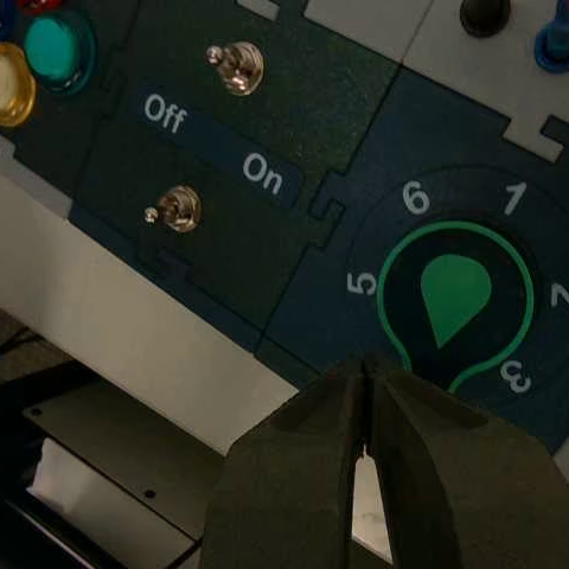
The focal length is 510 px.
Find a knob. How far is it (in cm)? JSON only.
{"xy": [454, 296], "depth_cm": 13.3}
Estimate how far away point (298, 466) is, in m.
0.077
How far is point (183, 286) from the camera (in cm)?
18.9
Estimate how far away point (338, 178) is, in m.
0.162
